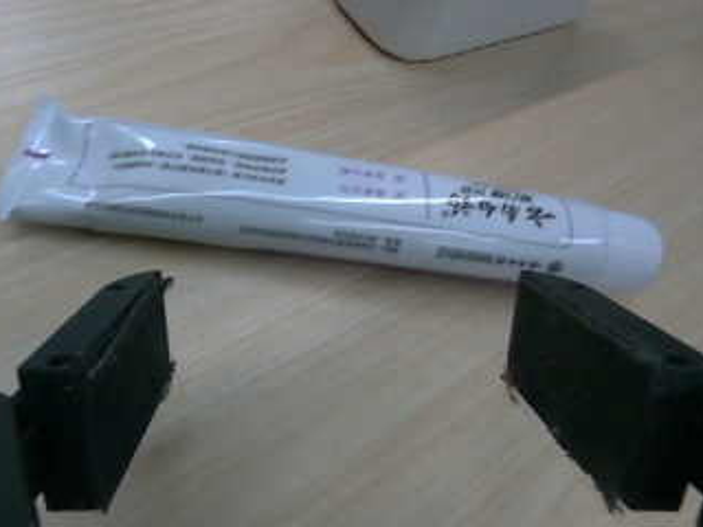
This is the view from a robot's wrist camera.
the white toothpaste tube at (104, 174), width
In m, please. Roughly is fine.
Close to 0.03 m.

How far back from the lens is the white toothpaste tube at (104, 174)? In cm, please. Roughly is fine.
14 cm, roughly.

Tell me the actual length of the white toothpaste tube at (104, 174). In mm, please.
It measures roughly 199 mm.

